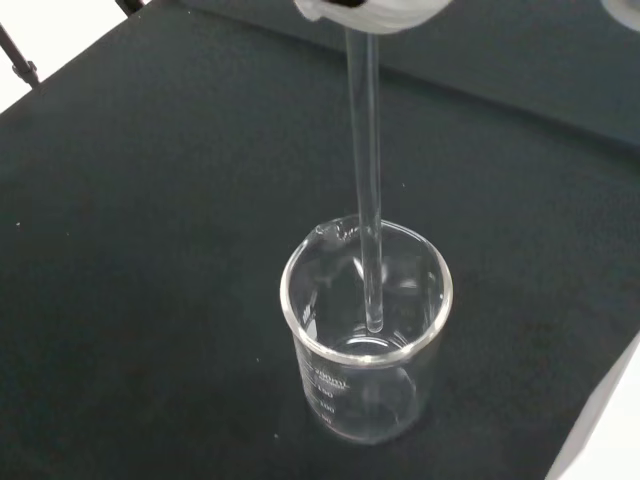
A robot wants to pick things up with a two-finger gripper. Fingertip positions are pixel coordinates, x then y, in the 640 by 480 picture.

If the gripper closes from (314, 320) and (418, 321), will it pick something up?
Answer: No

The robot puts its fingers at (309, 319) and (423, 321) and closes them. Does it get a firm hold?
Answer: No

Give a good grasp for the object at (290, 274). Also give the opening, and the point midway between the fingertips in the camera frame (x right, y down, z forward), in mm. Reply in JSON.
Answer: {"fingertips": [[263, 321], [471, 320]], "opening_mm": 89, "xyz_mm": [18, 34, 262]}

